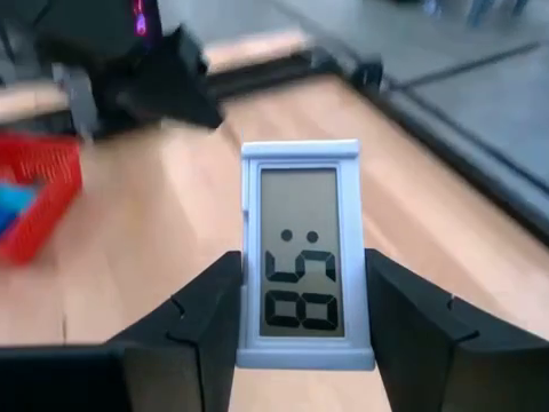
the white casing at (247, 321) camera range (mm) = 96
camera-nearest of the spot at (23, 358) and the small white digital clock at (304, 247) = spot at (23, 358)
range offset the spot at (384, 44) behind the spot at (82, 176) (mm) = 2224
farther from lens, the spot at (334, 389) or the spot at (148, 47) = spot at (334, 389)
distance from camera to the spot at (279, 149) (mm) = 106
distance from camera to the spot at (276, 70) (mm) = 639
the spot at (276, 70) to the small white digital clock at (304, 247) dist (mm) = 592
